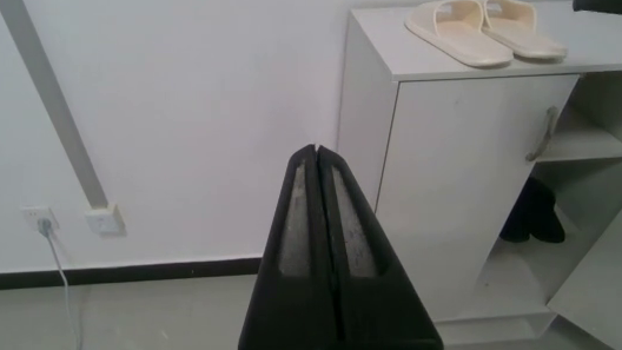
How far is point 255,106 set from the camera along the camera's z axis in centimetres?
79.4

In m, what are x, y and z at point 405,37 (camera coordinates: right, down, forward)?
(0.137, -0.201, 0.576)

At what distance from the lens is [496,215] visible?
0.677m

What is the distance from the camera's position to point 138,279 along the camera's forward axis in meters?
1.096

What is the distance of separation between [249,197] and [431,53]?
0.575m

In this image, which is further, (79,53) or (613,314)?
(613,314)

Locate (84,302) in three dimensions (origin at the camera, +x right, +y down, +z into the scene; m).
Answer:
(-0.645, 0.362, 1.052)

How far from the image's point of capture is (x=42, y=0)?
61.2cm

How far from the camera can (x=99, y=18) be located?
0.640 metres

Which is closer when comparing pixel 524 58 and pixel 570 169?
pixel 524 58

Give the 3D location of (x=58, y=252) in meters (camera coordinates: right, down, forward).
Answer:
(-0.685, 0.211, 0.999)

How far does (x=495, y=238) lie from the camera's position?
719 millimetres

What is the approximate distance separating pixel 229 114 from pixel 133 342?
2.191 feet

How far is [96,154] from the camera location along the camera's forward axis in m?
0.813

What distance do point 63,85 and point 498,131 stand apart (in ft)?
2.476

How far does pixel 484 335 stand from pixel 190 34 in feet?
3.336

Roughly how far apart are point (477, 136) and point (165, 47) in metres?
0.543

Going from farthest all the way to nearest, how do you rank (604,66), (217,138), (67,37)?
(217,138) → (67,37) → (604,66)

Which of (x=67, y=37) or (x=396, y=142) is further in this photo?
(x=67, y=37)

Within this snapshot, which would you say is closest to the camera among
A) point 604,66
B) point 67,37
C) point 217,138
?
point 604,66

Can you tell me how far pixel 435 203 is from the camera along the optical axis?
2.053 ft

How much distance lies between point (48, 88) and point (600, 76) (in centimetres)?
106.5

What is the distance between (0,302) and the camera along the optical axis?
1035mm
